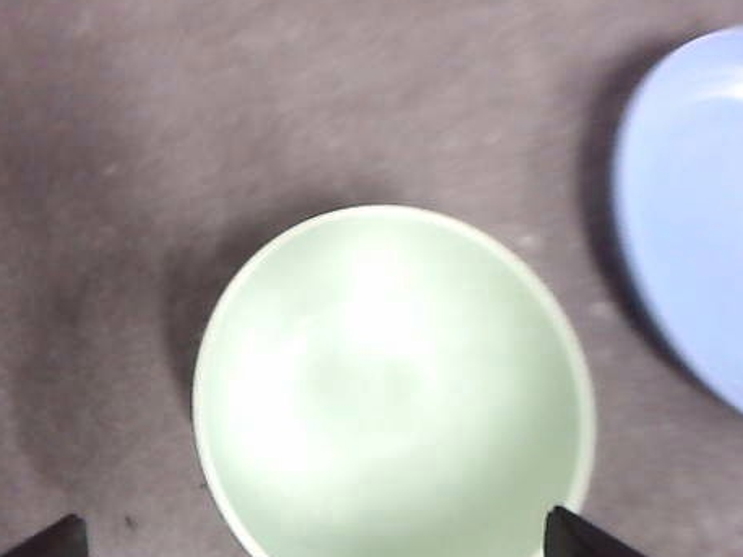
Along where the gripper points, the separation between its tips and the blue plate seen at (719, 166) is 26.1 centimetres.
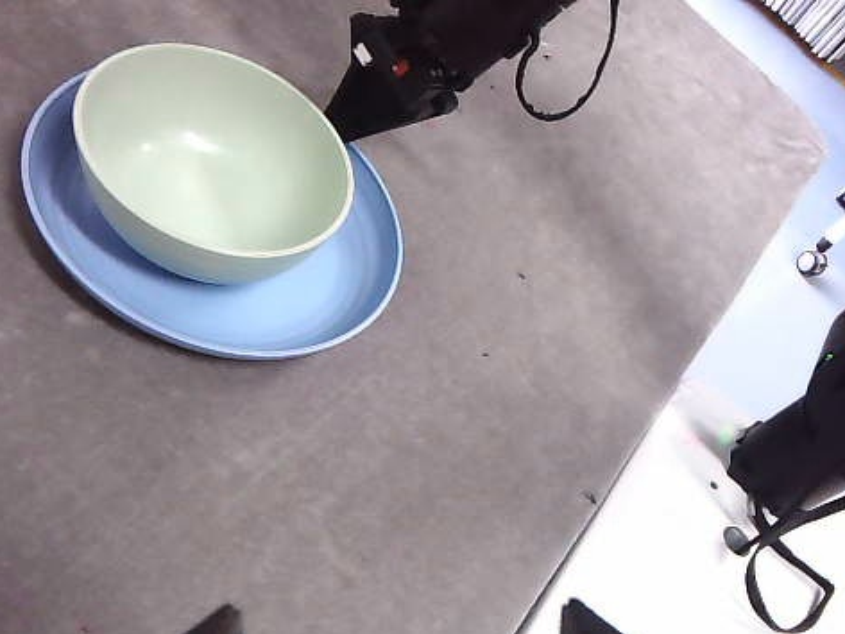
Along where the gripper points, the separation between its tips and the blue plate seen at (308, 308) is 34.1 centimetres.
